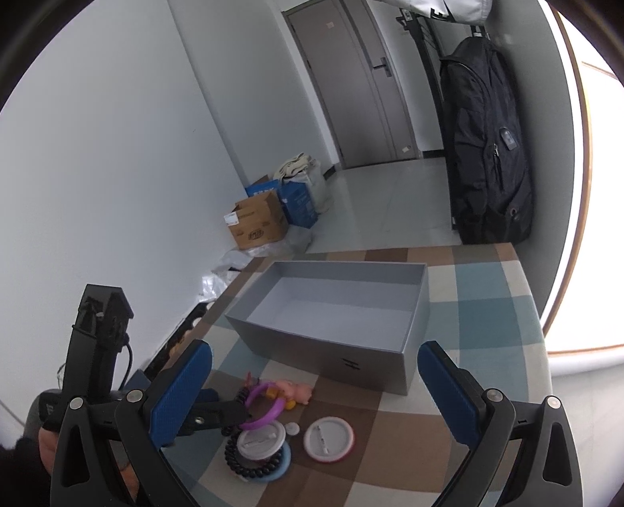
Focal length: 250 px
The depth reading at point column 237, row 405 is 14 centimetres.
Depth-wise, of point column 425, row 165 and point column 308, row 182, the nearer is point column 308, row 182.
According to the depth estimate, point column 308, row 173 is 153 centimetres from the camera.
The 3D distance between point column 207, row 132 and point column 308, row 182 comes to 71 centimetres.
